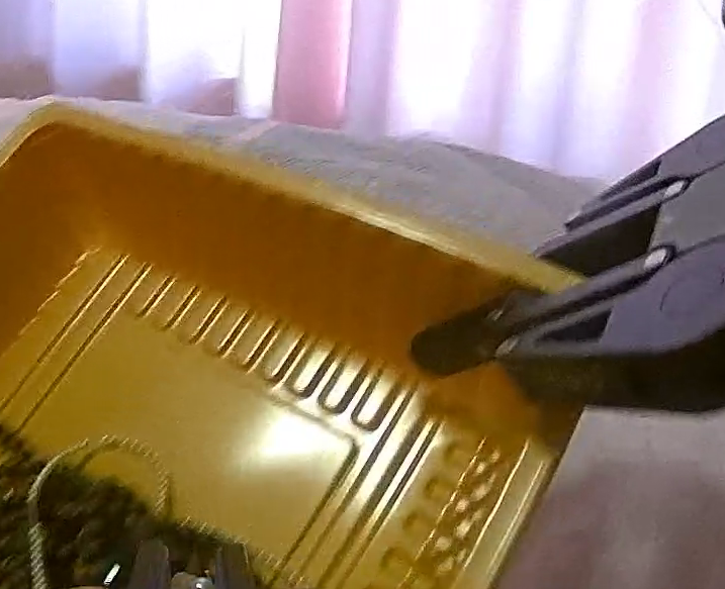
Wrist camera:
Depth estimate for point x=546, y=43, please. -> 1157 mm
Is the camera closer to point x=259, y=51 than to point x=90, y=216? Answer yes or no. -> no
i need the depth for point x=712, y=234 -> 177 mm
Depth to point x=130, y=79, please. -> 1482 mm
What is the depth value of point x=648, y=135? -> 1165 mm
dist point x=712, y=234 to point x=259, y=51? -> 1242 mm
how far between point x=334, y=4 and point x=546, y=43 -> 357 mm
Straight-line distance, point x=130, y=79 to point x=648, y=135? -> 1008 mm
